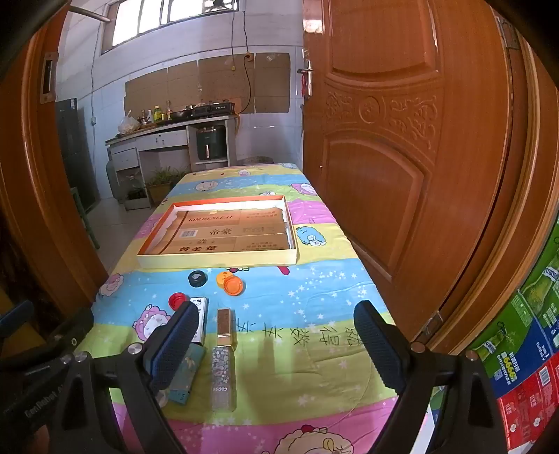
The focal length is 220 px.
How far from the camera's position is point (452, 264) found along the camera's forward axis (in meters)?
0.41

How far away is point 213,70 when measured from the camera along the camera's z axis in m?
1.51

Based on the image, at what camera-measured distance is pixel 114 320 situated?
0.842 ft

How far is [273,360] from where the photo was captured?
9.22 inches

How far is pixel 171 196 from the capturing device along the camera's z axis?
0.67 m

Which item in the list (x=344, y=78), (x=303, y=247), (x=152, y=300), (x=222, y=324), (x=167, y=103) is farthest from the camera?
(x=167, y=103)

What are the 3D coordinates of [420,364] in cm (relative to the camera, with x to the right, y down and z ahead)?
(5.3, 4.5, 5.7)

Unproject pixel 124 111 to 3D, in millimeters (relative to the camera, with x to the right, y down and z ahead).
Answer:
(-1735, -1502, 1604)

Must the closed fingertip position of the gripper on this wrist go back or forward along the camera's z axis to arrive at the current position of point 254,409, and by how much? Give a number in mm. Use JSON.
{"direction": "forward", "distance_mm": 53}

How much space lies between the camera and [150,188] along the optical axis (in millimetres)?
1699

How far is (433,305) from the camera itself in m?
0.48

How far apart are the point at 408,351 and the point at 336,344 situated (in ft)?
0.67

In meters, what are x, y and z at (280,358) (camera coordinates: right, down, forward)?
(0.004, 0.140, 0.236)

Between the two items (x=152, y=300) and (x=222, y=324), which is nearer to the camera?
(x=222, y=324)

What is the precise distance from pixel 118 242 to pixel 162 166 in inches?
35.56

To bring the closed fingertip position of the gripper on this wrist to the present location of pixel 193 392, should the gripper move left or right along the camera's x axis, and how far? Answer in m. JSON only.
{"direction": "left", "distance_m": 0.100}

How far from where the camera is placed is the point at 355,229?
78.0 cm

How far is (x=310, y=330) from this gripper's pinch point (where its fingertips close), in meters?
0.17

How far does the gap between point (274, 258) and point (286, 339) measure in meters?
0.14

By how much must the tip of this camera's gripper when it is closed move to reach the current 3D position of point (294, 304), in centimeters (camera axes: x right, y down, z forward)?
(2.3, 5.2, 17.8)

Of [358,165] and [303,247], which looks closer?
[303,247]

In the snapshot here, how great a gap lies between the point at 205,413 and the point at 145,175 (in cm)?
205.6

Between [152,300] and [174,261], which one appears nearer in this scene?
[152,300]

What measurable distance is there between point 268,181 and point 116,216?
76.03 inches

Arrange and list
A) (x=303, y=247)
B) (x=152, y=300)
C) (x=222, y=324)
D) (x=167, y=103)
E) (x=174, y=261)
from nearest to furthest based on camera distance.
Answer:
(x=222, y=324) < (x=152, y=300) < (x=174, y=261) < (x=303, y=247) < (x=167, y=103)

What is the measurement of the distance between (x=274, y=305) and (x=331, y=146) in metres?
0.70

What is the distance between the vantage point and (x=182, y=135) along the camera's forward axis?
1.45 meters
